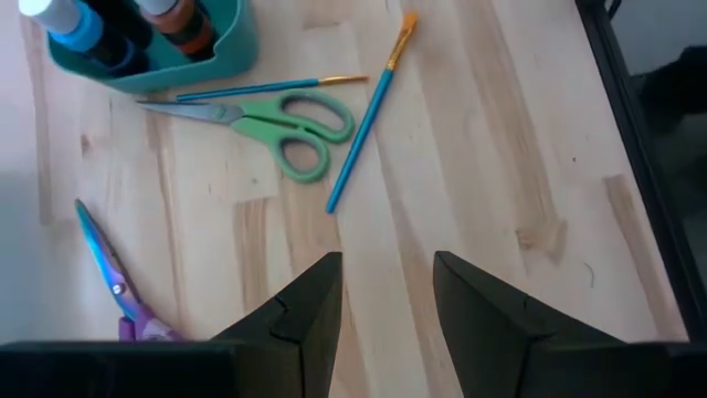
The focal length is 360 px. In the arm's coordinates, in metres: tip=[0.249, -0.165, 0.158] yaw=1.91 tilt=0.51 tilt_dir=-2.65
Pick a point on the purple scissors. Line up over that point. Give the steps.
Purple scissors: pixel (140, 326)
Where the gripper would land: (389, 260)
Offset right in the image ≈ -0.198 m
Offset up in the image ≈ -0.052 m
Image right, in the arm's axes = (cos(yaw), sin(yaw)) = (cos(1.91), sin(1.91)) = (-0.333, 0.943)
Image up, in the arm's axes = (-sin(yaw), cos(yaw)) = (-0.943, -0.333)
Move = offset right * image right + offset up * image up = -0.198 * (-0.333, 0.943) + (-0.052) * (-0.943, -0.333) = (0.115, -0.169) m
Goal = tip + move = (0.249, -0.165) + (0.115, -0.169) = (0.364, -0.334) m
Length of the move = sqrt(0.115^2 + (-0.169)^2) = 0.204 m
Already lined up (within 0.02 m)? 0.204 >= 0.02, so no
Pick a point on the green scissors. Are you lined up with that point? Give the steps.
Green scissors: pixel (259, 119)
Where the gripper would land: (389, 260)
Offset right in the image ≈ -0.108 m
Offset up in the image ≈ 0.118 m
Image right, in the arm's axes = (cos(yaw), sin(yaw)) = (cos(1.91), sin(1.91)) = (-0.333, 0.943)
Image up, in the arm's axes = (-sin(yaw), cos(yaw)) = (-0.943, -0.333)
Move = offset right * image right + offset up * image up = -0.108 * (-0.333, 0.943) + 0.118 * (-0.943, -0.333) = (-0.075, -0.141) m
Goal = tip + move = (0.249, -0.165) + (-0.075, -0.141) = (0.174, -0.306) m
Length of the move = sqrt((-0.075)^2 + (-0.141)^2) = 0.160 m
Lined up (within 0.02 m)? 0.160 >= 0.02, so no
